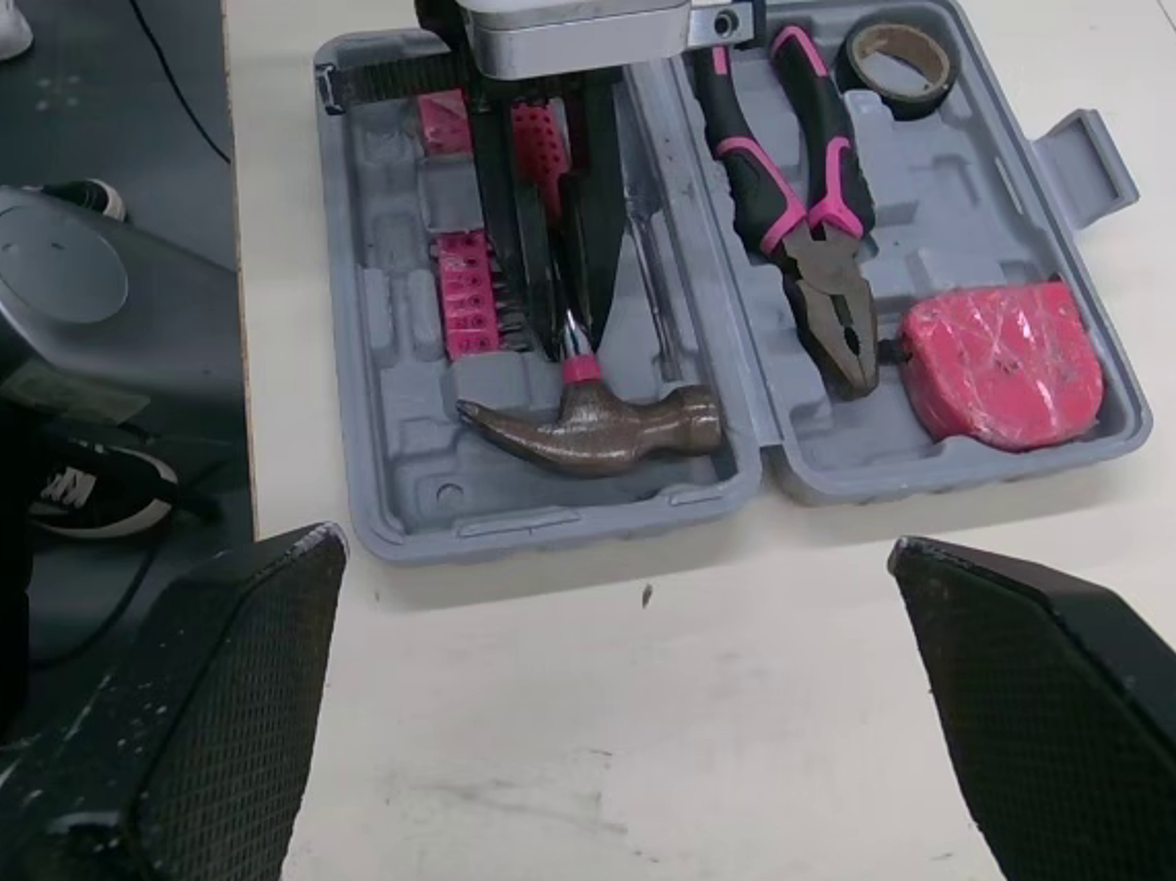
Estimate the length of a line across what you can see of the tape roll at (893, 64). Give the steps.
Actual size ≈ 4.4 cm
Endpoints: (844, 39), (949, 92)
Size in the image = √((949 − 844)² + (92 − 39)²) = 118 px
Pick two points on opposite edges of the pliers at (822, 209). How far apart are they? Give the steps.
Actual size ≈ 4.7 cm
Endpoints: (740, 236), (868, 195)
Size in the image = √((868 − 740)² + (236 − 195)²) = 134 px
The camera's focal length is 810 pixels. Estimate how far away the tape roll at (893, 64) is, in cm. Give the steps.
Depth = focal length × actual size ÷ size in the image = 810 × 4.4 ÷ 118 = 30.2 cm
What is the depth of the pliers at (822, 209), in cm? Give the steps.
Depth = focal length × actual size ÷ size in the image = 810 × 4.7 ÷ 134 = 28.4 cm
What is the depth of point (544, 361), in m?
0.25
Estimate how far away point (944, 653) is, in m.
0.09
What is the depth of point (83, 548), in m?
0.93
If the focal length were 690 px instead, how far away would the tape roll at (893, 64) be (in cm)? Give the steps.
Depth = focal length × actual size ÷ size in the image = 690 × 4.4 ÷ 118 = 25.7 cm
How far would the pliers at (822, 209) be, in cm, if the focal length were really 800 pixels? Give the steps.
Depth = focal length × actual size ÷ size in the image = 800 × 4.7 ÷ 134 = 28.1 cm
